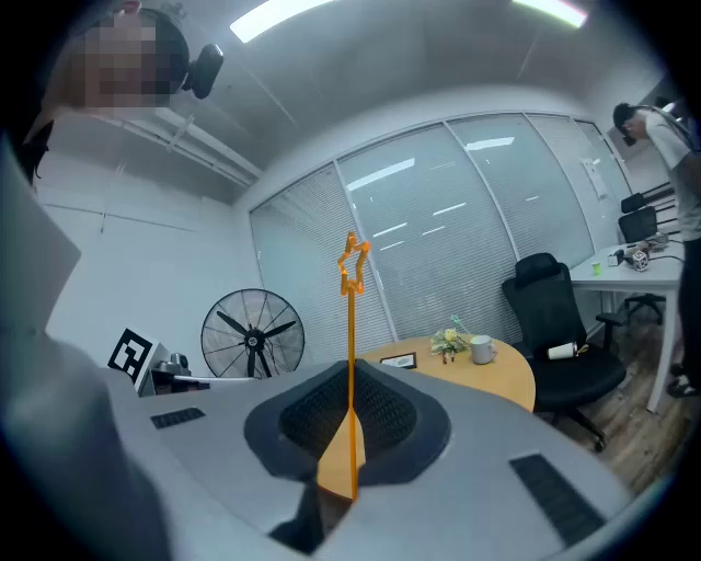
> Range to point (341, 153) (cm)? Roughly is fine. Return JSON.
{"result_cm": 129}
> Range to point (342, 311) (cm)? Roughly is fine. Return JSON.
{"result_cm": 130}
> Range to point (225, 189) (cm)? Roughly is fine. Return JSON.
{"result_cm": 161}
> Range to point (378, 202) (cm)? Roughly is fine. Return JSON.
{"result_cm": 123}
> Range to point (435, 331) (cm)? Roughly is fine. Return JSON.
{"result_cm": 110}
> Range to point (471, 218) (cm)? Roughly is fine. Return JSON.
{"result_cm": 103}
